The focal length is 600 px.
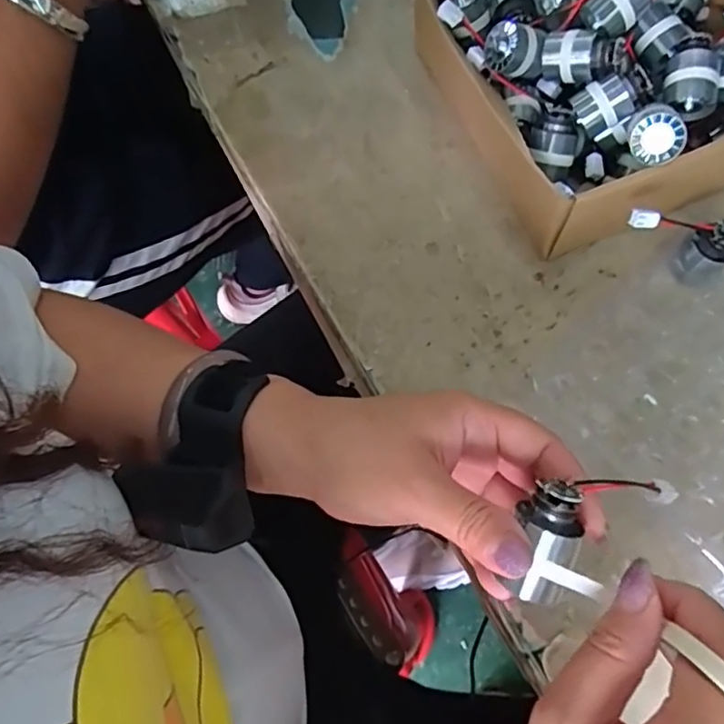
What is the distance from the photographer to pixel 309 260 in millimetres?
407

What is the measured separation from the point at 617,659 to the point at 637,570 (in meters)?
0.030

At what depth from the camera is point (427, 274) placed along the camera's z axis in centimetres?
39.6

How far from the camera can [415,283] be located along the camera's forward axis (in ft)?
1.293

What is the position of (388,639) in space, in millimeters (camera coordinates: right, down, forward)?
(24, 238, 533)

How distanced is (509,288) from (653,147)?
117mm

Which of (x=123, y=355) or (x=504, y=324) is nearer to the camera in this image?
(x=123, y=355)

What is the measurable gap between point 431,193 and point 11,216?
305 millimetres

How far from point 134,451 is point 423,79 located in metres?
0.339

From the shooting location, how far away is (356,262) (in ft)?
1.322

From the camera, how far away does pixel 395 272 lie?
15.75 inches

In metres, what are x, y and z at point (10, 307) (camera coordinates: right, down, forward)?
(-0.176, -0.028, 0.311)

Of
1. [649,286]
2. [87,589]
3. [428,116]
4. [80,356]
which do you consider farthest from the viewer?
[428,116]

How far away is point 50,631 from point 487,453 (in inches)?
6.90

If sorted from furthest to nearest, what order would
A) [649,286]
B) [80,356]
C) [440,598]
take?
1. [440,598]
2. [649,286]
3. [80,356]

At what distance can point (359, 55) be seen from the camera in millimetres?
463

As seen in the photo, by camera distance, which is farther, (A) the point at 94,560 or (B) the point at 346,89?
(B) the point at 346,89

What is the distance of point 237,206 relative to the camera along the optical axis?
2.242ft

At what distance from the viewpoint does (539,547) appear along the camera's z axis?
0.759 ft

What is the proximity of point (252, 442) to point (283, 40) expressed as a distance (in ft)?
1.132

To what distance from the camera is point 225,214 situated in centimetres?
67.7

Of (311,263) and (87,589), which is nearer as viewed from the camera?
(87,589)

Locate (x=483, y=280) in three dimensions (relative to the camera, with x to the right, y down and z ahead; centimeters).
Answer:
(8.1, -5.5, 39.4)
